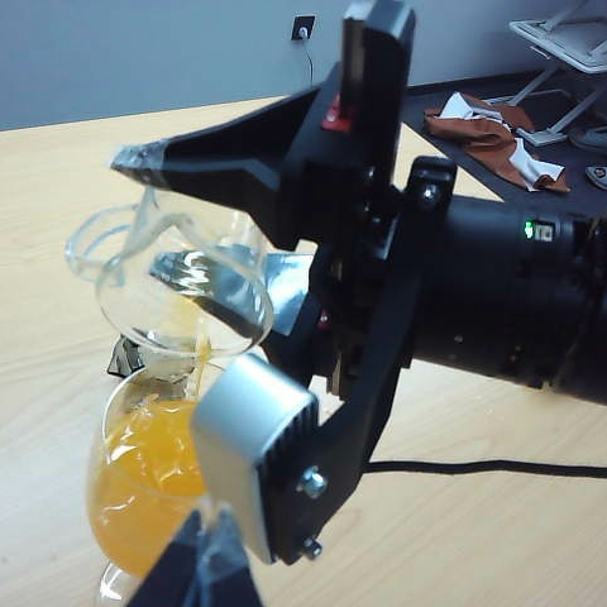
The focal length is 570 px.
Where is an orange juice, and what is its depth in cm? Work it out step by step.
Location: (146, 486)
Opposite edges: (98, 541), (195, 404)
Span in the image = sqrt((195 - 98)^2 + (541 - 404)^2) = 168 px
True span ≈ 7.2 cm
Depth = focal length * true span / span in the image = 570 * 7.2 / 168 = 24.4 cm
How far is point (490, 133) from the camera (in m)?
2.643
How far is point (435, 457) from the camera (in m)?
0.477
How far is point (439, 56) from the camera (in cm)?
286.6
